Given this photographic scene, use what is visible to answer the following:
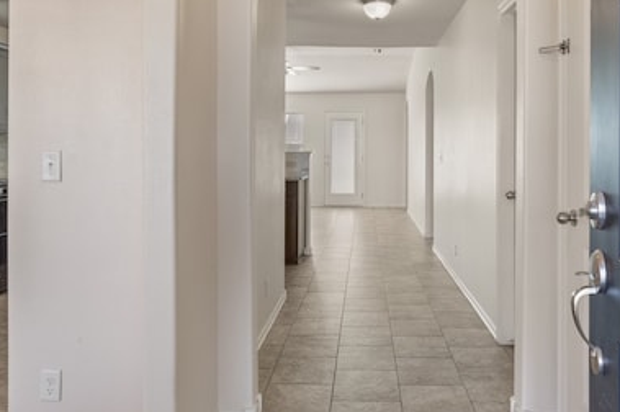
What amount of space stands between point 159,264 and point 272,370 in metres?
1.41

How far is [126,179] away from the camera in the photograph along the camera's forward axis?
2185 millimetres

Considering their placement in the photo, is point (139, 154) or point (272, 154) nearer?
point (139, 154)

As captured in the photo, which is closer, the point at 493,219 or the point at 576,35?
the point at 576,35

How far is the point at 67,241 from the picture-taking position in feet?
7.35

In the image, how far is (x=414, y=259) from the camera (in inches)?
242

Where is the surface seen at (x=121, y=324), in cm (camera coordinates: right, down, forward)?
(-71, 45, 225)

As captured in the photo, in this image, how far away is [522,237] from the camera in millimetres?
2298

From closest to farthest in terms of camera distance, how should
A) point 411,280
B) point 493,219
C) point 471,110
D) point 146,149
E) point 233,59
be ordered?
point 146,149, point 233,59, point 493,219, point 471,110, point 411,280

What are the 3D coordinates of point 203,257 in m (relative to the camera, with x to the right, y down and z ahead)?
(-0.42, 0.20, 2.28)

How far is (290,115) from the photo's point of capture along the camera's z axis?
1203 cm

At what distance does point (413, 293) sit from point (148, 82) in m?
3.35

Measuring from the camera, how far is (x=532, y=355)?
232 centimetres

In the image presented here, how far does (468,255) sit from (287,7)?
103 inches

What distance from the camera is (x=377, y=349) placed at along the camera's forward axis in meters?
3.39

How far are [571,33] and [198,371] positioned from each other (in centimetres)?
204

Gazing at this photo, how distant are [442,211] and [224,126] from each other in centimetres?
395

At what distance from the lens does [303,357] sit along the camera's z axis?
3.31 meters

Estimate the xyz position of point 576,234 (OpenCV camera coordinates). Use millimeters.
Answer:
(1090, 120, 2056)

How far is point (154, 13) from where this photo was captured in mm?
1876

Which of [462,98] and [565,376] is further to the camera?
[462,98]

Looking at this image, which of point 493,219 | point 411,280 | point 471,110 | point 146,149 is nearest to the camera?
point 146,149

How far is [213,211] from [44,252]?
634 mm
